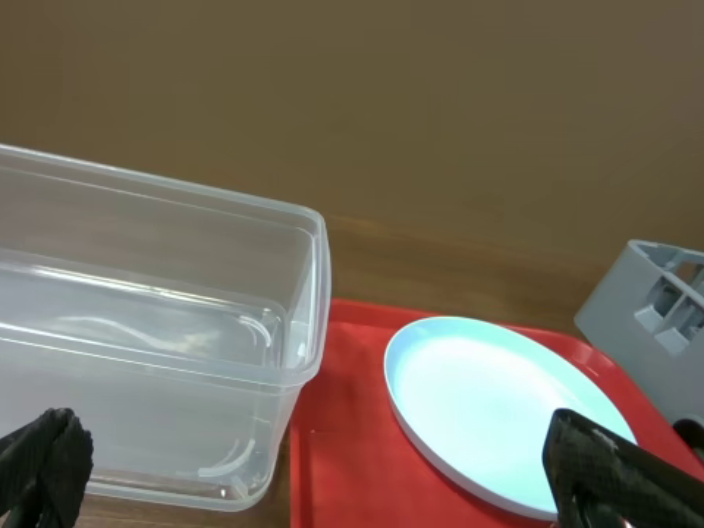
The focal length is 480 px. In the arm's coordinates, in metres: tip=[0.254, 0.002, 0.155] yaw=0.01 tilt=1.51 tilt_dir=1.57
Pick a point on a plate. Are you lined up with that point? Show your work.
Plate: pixel (478, 382)
Spot straight below the gripper: below the picture
Error right in the picture ≈ 0.169 m
Error up in the picture ≈ 0.220 m
Picture right, in the arm's axes = (cos(yaw), sin(yaw)) = (cos(0.01), sin(0.01)) = (1.000, 0.010)
Picture up, in the arm's axes = (-sin(yaw), cos(yaw)) = (-0.010, 1.000)
Move = error right × picture right + error up × picture up = 0.169 × (1.000, 0.010) + 0.220 × (-0.010, 1.000) = (0.167, 0.222) m
Target = tip + move = (0.254, 0.002) + (0.167, 0.222) = (0.421, 0.224) m
Length of the move = √(0.167² + 0.222²) = 0.278 m
Lined up (within 0.02 m)? 0.278 ≥ 0.02, so no
